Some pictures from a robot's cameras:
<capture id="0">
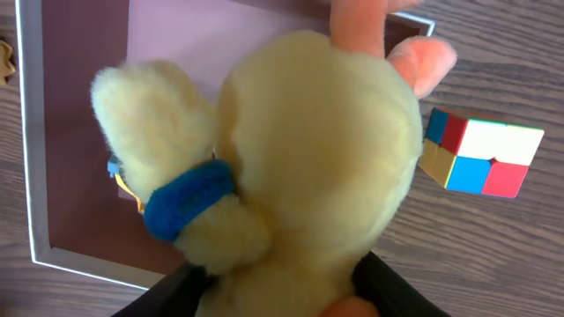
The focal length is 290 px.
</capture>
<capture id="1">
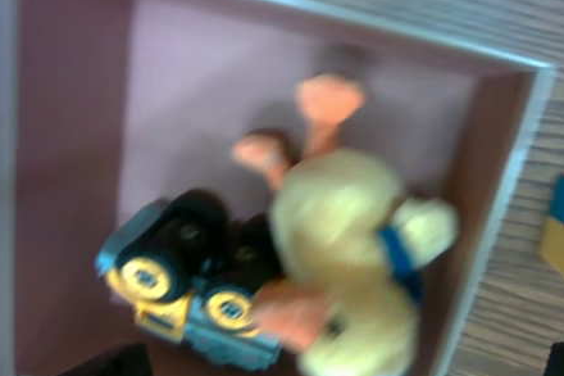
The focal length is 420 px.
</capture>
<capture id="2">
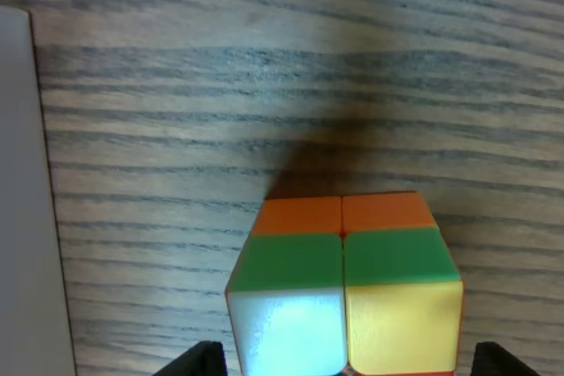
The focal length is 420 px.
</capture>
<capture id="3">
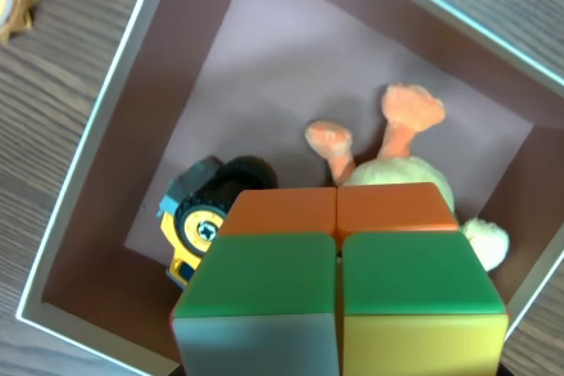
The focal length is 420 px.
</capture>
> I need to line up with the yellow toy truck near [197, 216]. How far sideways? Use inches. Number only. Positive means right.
-2.6
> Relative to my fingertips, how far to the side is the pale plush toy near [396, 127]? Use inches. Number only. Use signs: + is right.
1.1
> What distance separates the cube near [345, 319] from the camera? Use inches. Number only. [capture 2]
3.3
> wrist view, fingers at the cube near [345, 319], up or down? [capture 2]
up
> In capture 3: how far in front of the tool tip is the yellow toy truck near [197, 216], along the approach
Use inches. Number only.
4.0
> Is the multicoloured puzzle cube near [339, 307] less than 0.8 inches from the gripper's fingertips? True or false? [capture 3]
False.
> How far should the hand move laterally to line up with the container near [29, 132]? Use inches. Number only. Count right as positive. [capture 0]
-5.4
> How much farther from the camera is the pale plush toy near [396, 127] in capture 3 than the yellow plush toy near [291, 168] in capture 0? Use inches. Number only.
5.7
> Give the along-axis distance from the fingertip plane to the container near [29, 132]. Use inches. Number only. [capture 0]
3.0
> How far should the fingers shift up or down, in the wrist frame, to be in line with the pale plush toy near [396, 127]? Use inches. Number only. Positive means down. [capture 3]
-0.8
